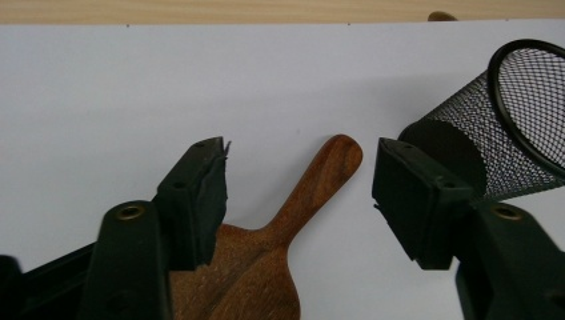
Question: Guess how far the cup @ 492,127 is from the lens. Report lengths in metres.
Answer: 0.153 metres

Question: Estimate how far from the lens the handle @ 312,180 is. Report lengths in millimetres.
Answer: 193 millimetres

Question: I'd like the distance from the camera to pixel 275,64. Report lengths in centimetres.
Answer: 24.9 centimetres

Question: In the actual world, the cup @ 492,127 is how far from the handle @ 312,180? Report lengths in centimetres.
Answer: 10.5 centimetres

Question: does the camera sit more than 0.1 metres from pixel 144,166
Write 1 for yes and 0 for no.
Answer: 1

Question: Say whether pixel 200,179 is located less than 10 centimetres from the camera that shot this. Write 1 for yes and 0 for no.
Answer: 1

